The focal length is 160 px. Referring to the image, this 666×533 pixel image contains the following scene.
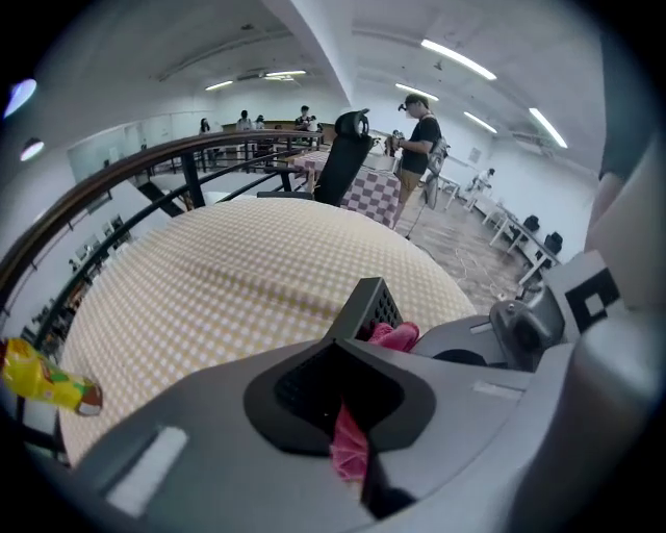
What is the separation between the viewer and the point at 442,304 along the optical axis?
33.6 centimetres

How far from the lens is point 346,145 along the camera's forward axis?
2.624ft

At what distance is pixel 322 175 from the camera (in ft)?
3.433

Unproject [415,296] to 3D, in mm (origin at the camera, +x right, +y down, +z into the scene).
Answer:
(191, 75, 341)

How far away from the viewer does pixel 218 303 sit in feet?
0.830

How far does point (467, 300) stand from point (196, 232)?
2.652ft

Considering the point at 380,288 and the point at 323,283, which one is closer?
the point at 380,288

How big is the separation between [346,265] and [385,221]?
1.410 metres

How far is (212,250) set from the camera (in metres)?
0.339

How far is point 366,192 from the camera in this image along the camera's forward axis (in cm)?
143.1

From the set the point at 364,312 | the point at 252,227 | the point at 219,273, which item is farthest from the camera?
the point at 252,227

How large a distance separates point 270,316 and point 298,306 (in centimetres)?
5.3

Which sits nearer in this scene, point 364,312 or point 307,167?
point 364,312

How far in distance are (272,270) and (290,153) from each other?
201.3cm

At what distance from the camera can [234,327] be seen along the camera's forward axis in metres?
0.231

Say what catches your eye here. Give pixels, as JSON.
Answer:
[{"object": "yellow packet", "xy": [42, 380]}]

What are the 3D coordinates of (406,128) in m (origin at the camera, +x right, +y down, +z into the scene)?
(2.838, -5.352, 4.731)

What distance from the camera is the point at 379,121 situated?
15.550ft
